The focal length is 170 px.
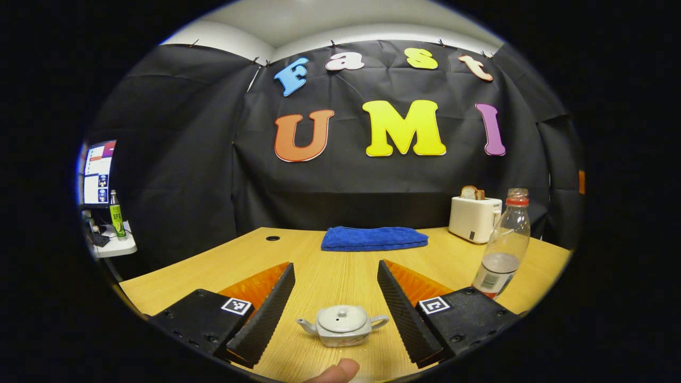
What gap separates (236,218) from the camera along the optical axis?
764 millimetres

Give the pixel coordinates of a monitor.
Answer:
(97,173)

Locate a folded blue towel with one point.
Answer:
(374, 238)

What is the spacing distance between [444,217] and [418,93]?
2.083 ft

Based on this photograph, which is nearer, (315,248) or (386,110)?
(315,248)

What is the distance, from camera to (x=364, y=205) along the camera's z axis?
651mm

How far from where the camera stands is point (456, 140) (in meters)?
0.55

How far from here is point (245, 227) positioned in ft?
2.52

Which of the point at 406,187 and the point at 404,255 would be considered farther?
the point at 406,187

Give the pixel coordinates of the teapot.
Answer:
(342, 325)

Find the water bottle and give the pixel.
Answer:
(504, 249)

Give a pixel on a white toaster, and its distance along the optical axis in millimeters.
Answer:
[473,218], 402 millimeters

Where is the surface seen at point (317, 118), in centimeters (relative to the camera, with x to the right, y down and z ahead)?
(-9.9, -40.0, 71.3)

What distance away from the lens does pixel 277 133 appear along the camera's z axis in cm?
74.8

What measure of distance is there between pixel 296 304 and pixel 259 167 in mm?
701

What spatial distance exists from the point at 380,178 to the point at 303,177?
1.027 feet

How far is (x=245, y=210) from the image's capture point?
771 mm

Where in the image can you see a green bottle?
[116,218]

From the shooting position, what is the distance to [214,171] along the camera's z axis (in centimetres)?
67.8

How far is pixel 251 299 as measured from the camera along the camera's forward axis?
0.07 m

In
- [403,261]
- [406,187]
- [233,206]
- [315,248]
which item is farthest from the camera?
[233,206]

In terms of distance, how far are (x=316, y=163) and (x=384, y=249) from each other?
1.517 feet

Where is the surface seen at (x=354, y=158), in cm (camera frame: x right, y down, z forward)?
(6.1, -16.6, 66.1)
